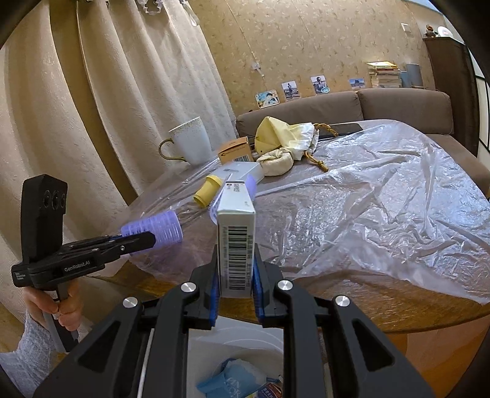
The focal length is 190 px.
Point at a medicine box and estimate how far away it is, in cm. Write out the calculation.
Pixel: (235, 245)
Opposite edges: (217, 239), (254, 239)
Apparent span = 254 - 217 = 37 px
True span ~ 1.6 cm
Distance from the camera = focal length * true span / apparent span = 190 * 1.6 / 37 = 8.2 cm
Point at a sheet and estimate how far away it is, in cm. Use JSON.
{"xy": [382, 199], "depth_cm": 14.9}
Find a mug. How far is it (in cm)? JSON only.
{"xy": [191, 143], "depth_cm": 44.0}
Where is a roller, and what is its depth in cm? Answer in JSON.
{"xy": [159, 228], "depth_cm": 19.0}
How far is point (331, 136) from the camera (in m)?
0.311
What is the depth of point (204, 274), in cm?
8.6
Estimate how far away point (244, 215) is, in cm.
7.7
